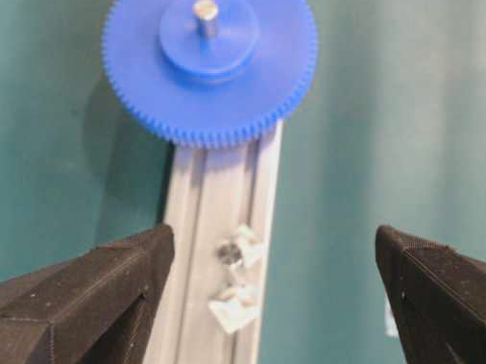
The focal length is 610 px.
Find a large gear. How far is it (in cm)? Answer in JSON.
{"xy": [216, 91], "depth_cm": 33.0}
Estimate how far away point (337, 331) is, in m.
0.35
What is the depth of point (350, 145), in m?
0.39
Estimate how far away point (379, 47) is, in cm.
41.8
